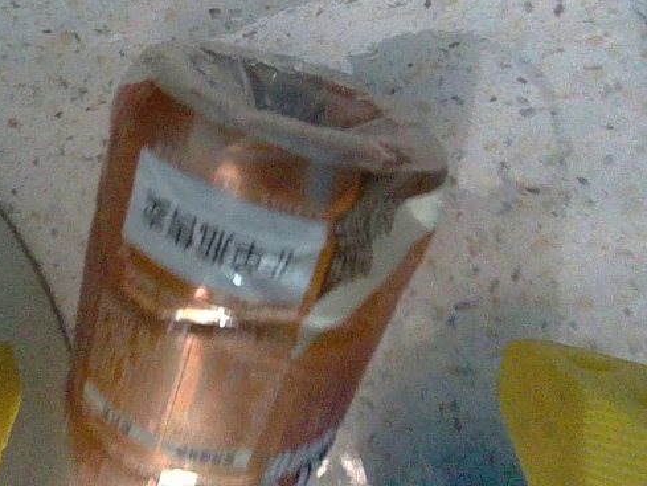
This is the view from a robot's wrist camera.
What's the left-right and up-down distance between where the gripper is pointing and the brown bottle seen at (233, 301) in m? Tell me briefly. Answer: I'd say 0.003 m left and 0.026 m up.
